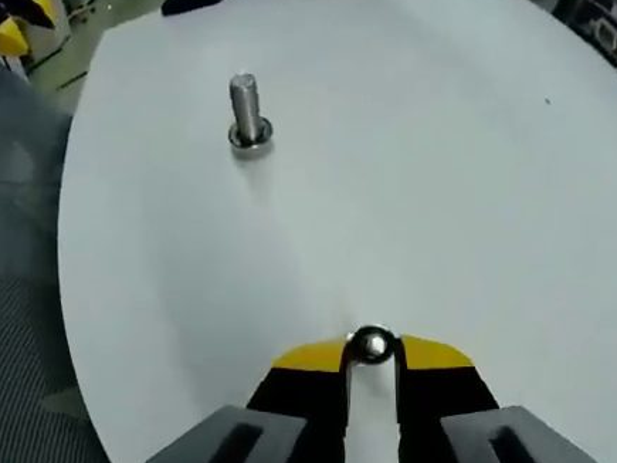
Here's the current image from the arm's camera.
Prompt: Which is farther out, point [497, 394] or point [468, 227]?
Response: Point [468, 227].

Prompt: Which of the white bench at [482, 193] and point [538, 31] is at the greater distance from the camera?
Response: Point [538, 31].

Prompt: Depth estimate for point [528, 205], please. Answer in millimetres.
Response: 213mm.

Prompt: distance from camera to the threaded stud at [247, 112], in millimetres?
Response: 199mm.

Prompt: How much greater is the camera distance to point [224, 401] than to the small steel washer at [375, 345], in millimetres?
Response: 44mm.

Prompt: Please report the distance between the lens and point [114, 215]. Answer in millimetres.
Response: 212mm.

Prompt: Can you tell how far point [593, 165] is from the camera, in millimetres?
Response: 238mm.

